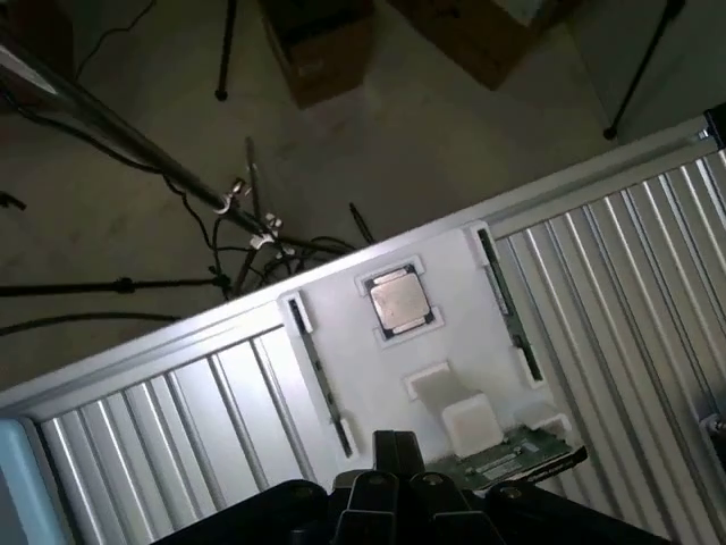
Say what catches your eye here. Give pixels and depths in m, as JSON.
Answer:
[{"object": "white holder", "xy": [353, 342], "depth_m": 0.382}, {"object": "ram", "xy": [517, 460], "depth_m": 0.322}, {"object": "processor chip", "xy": [395, 300], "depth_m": 0.372}, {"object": "white block", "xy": [469, 422], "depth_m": 0.240}]

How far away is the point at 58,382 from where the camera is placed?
1.246 feet

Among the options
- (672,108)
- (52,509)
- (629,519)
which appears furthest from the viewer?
(672,108)

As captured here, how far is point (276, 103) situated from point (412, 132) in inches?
15.61

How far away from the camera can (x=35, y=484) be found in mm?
340

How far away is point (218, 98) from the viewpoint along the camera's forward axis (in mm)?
1260

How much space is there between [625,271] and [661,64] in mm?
946

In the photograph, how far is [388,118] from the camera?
50.15 inches

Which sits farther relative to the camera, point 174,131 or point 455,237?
point 174,131

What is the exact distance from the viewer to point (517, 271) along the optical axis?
1.324 ft

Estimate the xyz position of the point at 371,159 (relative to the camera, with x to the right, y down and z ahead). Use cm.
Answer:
(2.7, -33.3, 126.0)

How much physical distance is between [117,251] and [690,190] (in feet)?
4.17

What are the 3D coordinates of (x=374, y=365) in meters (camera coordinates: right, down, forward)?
(0.011, 0.074, 0.381)

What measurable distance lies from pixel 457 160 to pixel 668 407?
3.198ft

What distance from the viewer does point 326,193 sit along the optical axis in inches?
49.05

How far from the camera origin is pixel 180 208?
1.23 meters

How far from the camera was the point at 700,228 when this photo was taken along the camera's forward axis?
1.342ft
